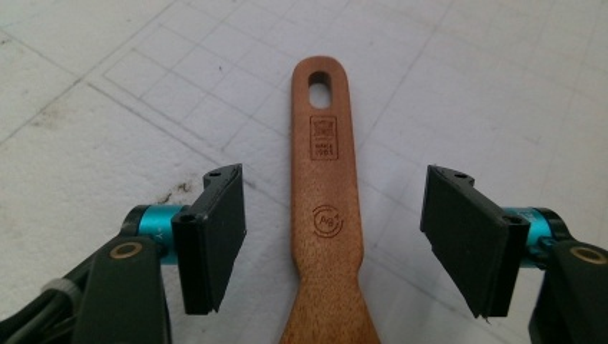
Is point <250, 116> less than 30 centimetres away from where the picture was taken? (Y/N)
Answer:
Y
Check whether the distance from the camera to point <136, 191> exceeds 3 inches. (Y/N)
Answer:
Y
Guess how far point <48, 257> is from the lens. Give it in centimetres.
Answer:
11.0 centimetres
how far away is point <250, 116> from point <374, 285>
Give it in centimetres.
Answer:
8.5 centimetres
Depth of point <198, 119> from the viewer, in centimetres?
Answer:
13.5 centimetres
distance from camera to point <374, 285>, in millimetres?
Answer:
109 millimetres
